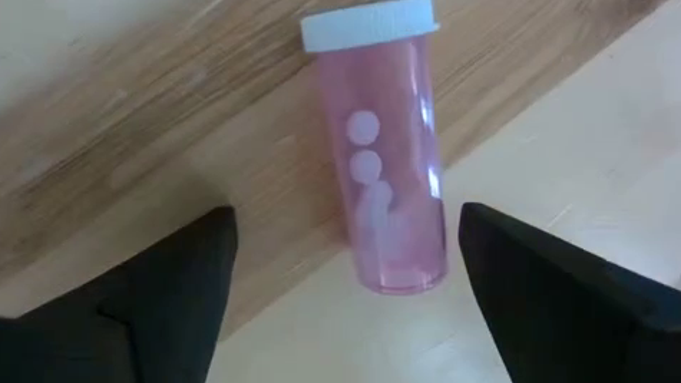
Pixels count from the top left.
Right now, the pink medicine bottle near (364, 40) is 4 centimeters from the gripper tips.
